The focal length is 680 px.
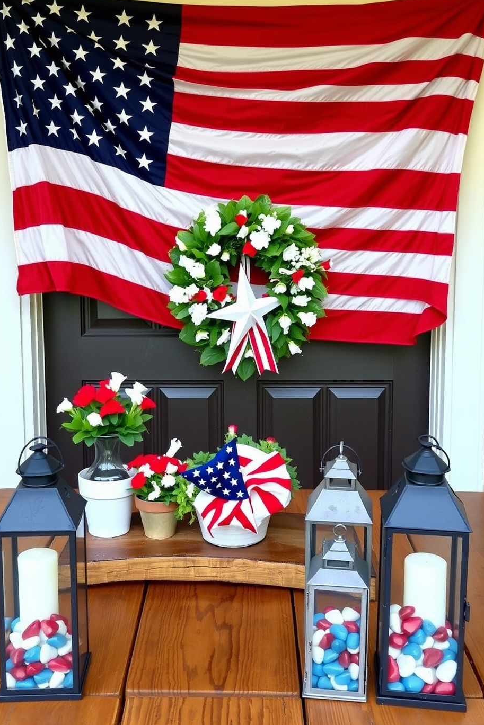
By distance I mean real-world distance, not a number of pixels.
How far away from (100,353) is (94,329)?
0.33 ft

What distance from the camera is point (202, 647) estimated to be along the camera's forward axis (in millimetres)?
1056

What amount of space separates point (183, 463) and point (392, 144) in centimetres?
158

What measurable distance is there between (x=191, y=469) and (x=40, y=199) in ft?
5.07

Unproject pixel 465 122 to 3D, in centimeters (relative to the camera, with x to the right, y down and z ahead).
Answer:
(79, -85, 240)

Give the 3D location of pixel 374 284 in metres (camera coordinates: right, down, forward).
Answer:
(0.49, -0.29, 2.50)

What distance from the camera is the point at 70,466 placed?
2742 millimetres

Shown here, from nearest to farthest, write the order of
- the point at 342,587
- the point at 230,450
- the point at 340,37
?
the point at 342,587
the point at 230,450
the point at 340,37

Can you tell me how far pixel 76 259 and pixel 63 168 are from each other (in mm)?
326

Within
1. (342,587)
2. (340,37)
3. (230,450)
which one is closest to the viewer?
(342,587)

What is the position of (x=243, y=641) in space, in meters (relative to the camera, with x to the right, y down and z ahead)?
(0.00, 0.44, 1.08)

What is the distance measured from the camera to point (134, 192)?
8.05 feet

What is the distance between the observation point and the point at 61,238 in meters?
2.42

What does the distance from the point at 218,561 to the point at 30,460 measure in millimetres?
457

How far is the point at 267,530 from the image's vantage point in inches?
54.7

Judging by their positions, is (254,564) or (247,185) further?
(247,185)

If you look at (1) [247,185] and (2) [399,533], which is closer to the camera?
(2) [399,533]

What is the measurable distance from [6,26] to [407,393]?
6.60 ft

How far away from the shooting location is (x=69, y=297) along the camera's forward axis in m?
2.67

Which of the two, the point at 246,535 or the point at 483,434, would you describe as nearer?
the point at 246,535

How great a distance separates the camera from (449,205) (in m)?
2.43

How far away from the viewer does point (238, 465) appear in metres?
1.21

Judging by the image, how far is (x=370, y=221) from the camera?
247 centimetres
